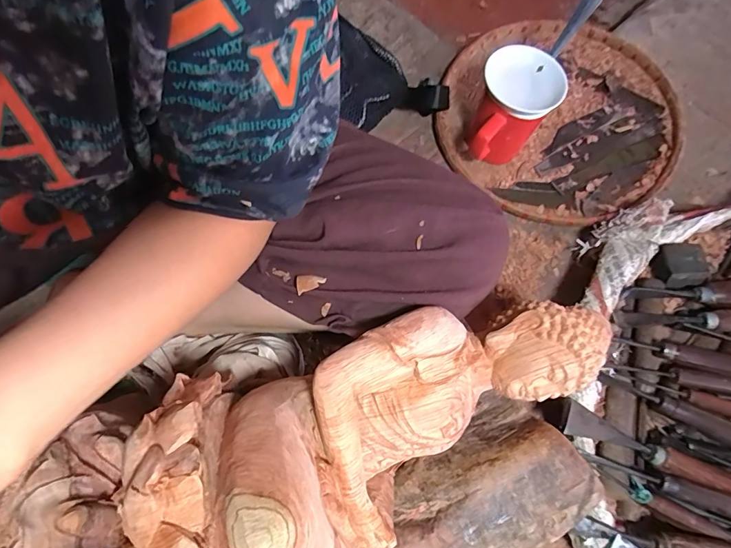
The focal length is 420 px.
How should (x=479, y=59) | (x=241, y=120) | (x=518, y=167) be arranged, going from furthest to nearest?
(x=479, y=59)
(x=518, y=167)
(x=241, y=120)

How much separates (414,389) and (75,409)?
192 millimetres

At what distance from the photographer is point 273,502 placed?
0.180 m

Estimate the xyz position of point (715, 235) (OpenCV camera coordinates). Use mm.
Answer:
(373, -40, 469)

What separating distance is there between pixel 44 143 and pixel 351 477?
0.779ft

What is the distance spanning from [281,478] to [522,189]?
46.9 centimetres

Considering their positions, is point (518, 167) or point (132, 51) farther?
point (518, 167)

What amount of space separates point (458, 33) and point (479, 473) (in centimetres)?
66.2

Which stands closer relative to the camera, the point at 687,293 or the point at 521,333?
the point at 521,333

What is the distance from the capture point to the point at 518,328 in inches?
12.10

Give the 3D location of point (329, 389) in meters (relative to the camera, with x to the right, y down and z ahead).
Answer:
(-0.023, 0.072, 0.252)

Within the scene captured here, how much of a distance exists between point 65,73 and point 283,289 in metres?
0.190

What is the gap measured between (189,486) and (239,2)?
0.213 metres

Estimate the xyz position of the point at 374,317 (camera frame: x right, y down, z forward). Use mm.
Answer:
(6, 33, 309)

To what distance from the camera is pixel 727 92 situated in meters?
0.653

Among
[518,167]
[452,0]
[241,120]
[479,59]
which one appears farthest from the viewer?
[452,0]

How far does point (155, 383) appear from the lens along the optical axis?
385 millimetres

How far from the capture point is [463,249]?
284 mm

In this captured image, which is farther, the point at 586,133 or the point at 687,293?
the point at 586,133

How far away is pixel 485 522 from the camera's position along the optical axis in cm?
32.0

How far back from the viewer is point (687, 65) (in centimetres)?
66.2

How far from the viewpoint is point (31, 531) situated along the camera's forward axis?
0.601ft

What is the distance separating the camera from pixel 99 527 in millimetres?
202
